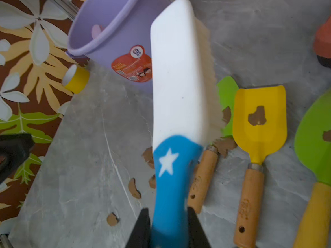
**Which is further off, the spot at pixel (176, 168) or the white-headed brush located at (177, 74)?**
white-headed brush located at (177, 74)

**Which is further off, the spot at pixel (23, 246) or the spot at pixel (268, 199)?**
spot at pixel (23, 246)

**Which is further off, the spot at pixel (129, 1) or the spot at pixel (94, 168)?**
spot at pixel (94, 168)

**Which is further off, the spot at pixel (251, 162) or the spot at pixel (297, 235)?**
spot at pixel (251, 162)

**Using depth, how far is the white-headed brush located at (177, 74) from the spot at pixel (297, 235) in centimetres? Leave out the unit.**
19.5

